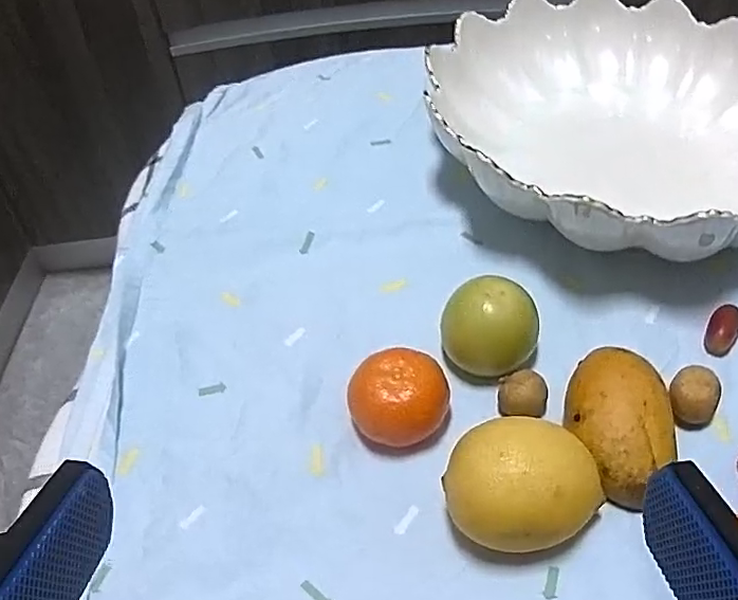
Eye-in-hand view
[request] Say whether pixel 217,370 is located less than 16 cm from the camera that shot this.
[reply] no
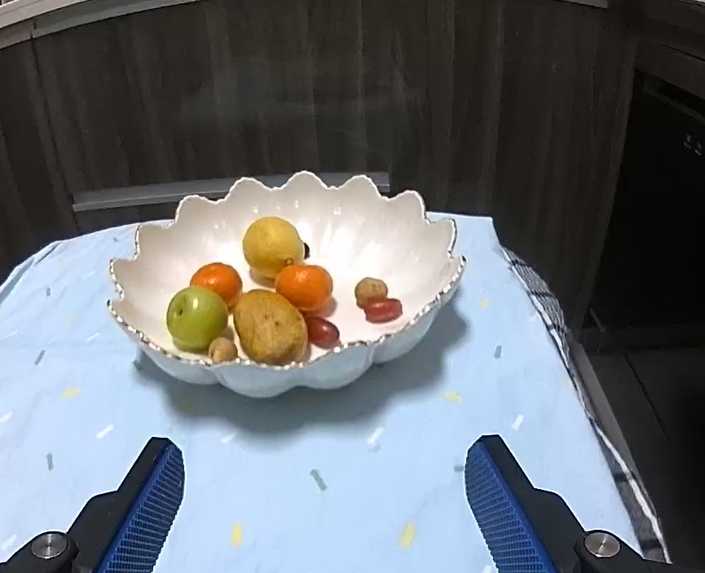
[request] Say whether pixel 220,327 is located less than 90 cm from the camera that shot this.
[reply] yes
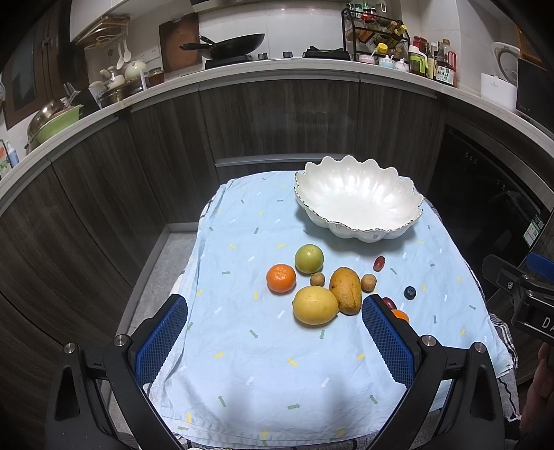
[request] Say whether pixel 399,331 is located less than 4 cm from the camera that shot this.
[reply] no
